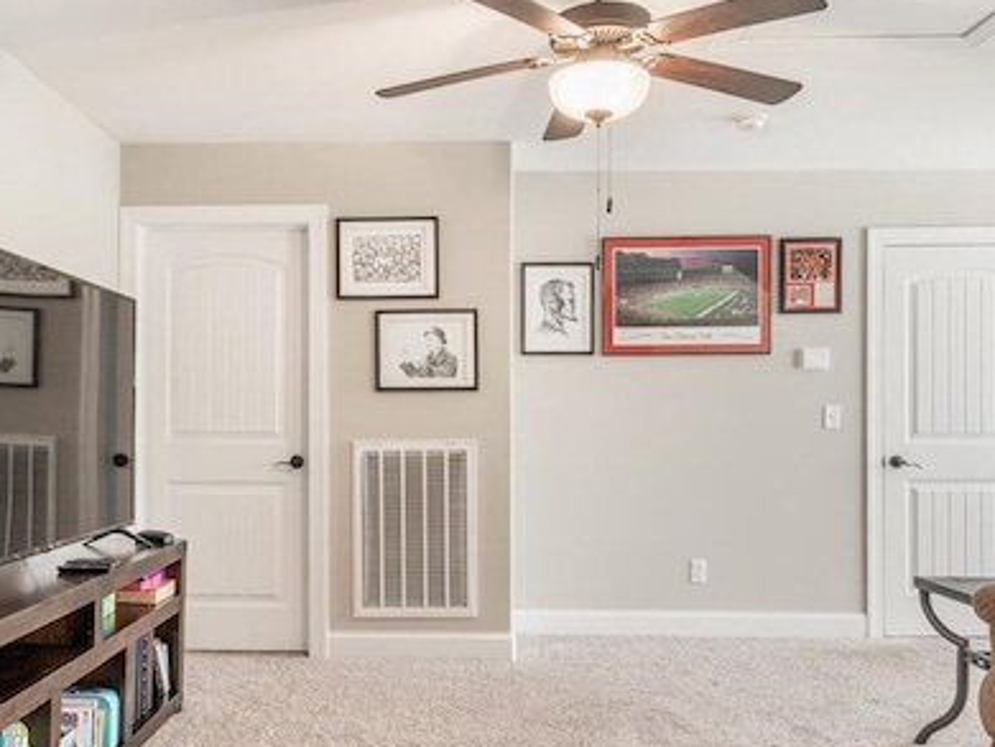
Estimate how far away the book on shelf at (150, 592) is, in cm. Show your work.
Edges: (117, 599), (176, 589)
True span ≈ 19.8 cm
Span in pixels = sqrt((176 - 117)^2 + (599 - 589)^2) = 60 px
Focal length ≈ 910 px
Depth = focal length * true span / span in pixels = 910 * 19.8 / 60 = 300.3 cm
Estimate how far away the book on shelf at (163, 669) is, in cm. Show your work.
Edges: (159, 637), (164, 701)
True span ≈ 22.1 cm
Span in pixels = sqrt((164 - 159)^2 + (701 - 637)^2) = 64 px
Depth = focal length * true span / span in pixels = 910 * 22.1 / 64 = 314.2 cm
